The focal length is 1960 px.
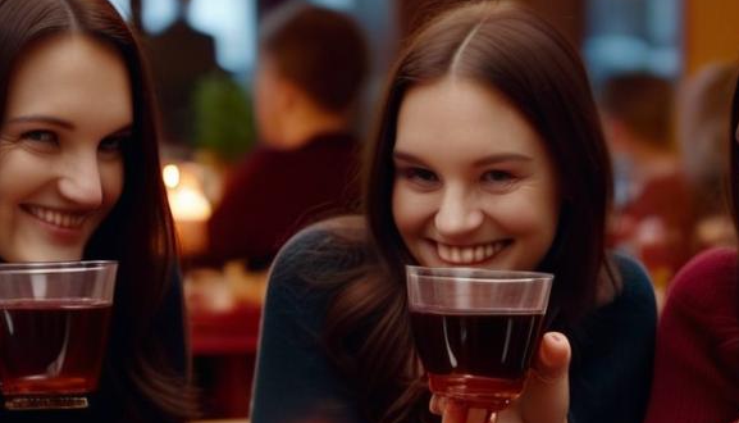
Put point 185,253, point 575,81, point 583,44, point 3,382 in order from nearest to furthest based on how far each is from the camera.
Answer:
point 3,382, point 575,81, point 185,253, point 583,44

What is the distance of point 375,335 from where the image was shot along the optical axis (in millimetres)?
2357

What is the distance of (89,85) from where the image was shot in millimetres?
2284

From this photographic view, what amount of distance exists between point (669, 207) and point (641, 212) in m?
0.49

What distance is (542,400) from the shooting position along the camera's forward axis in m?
2.13

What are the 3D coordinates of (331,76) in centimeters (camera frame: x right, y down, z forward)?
(-12, -44, 647)

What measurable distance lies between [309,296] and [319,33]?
165 inches

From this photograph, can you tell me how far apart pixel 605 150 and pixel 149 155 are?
563mm

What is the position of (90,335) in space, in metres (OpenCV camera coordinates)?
(-0.29, 0.13, 2.04)

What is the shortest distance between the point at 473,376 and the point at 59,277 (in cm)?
43

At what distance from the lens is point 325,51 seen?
21.4 ft

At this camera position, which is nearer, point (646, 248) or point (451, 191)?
point (451, 191)

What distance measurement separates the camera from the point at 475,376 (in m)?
1.95

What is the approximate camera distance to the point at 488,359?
194 cm

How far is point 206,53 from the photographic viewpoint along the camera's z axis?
39.4ft

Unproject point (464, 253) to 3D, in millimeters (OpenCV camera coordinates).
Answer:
(112, 49, 2323)

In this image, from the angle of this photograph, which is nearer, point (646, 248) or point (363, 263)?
point (363, 263)

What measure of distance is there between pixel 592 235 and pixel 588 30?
400 inches

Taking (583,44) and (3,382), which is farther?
(583,44)

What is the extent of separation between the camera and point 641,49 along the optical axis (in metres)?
12.8

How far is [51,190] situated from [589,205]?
2.14 feet

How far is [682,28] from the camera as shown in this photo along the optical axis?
10.1 meters

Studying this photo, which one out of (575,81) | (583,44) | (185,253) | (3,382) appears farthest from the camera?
(583,44)
